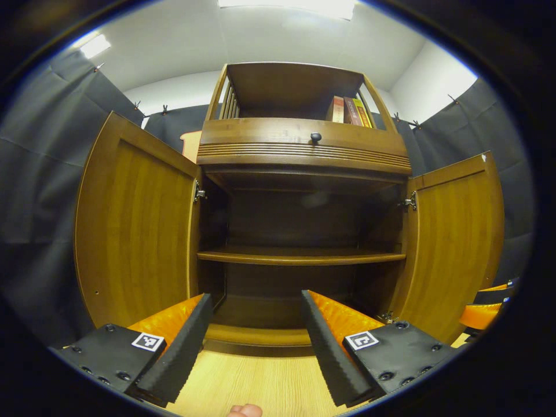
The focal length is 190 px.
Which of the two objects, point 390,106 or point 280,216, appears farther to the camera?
point 390,106

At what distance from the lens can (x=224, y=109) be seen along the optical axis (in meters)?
0.589

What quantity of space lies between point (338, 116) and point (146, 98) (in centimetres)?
245.1

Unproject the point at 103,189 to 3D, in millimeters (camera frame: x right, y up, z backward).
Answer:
(-206, 28, -147)

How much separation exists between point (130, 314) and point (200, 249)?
25.4cm

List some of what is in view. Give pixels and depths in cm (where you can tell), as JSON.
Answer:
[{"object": "pale wooden floor", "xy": [255, 388]}, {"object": "drawer knob", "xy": [314, 137], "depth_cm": 40.4}]

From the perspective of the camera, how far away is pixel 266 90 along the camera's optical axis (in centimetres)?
71.5

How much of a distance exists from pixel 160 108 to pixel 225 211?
3.957 feet

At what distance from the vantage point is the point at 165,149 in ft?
0.861

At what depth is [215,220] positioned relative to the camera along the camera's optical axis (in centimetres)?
53.9

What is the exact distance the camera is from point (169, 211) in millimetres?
299

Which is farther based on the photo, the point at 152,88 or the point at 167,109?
the point at 152,88

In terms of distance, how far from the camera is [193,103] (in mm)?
1043

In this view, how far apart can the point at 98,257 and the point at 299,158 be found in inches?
16.81

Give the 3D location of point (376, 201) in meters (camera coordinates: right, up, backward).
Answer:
(0.352, 0.030, -0.592)

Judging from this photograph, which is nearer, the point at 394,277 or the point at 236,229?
the point at 394,277

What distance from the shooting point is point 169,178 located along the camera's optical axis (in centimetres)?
28.9

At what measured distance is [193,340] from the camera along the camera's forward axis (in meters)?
0.080
